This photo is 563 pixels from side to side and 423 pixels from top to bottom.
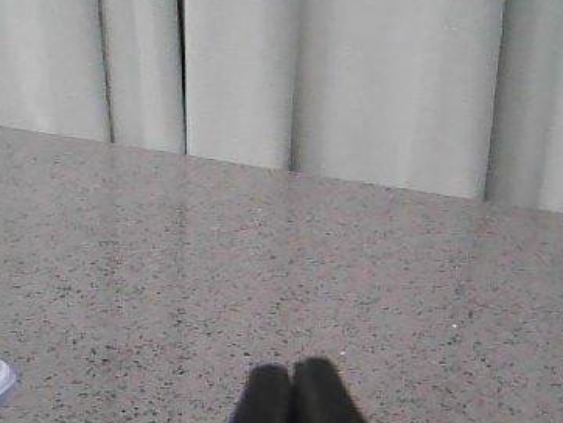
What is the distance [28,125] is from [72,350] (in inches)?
15.35

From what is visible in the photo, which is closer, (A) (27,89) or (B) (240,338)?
(B) (240,338)

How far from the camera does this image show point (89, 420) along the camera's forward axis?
0.35 m

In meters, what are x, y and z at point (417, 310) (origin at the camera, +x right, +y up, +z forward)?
(0.083, -0.060, 0.461)

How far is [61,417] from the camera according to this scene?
1.166ft

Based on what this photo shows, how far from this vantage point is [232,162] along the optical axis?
0.68 meters

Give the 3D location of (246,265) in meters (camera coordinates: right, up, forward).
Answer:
(-0.023, -0.036, 0.503)

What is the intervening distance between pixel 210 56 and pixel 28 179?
0.593ft

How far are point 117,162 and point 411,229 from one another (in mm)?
264

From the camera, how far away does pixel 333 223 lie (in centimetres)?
57.0

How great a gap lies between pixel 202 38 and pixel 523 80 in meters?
0.26

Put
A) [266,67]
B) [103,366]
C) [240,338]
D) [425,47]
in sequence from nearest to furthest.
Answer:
[103,366] < [240,338] < [425,47] < [266,67]

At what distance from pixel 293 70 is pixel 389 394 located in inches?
13.59

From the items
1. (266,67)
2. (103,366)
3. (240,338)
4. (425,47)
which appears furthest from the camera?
(266,67)

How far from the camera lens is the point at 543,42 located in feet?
1.92

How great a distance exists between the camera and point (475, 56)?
1.939 feet

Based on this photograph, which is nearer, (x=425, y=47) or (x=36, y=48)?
(x=425, y=47)

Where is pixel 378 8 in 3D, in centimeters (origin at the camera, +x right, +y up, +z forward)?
(7.8, 16.3, 61.3)

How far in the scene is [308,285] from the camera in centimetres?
48.1

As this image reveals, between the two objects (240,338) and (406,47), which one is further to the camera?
(406,47)

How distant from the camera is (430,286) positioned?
19.25 inches

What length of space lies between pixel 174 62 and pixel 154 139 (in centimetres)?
7.4

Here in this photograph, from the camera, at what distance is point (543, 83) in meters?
0.59
